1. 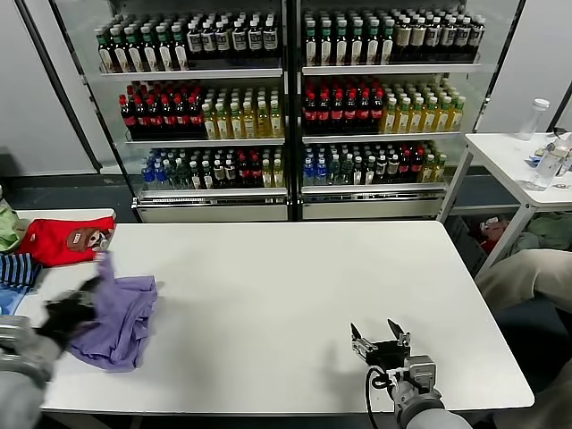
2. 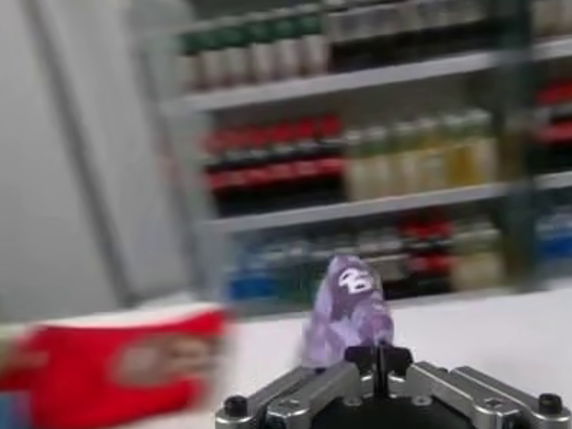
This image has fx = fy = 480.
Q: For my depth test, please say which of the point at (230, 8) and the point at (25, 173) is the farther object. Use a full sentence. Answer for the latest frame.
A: Between the point at (230, 8) and the point at (25, 173), the greater distance from the camera belongs to the point at (25, 173).
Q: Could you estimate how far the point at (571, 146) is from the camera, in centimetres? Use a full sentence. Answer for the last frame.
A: The range from the camera to the point at (571, 146) is 129 centimeters.
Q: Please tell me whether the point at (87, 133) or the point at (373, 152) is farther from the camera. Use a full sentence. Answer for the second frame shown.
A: Between the point at (87, 133) and the point at (373, 152), the more distant from the lens is the point at (87, 133).
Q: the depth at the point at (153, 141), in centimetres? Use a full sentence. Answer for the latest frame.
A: From where the picture was taken, the point at (153, 141) is about 212 centimeters away.
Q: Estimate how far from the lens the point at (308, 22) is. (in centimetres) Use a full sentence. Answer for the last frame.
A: Seen from the camera, the point at (308, 22) lies at a depth of 134 centimeters.
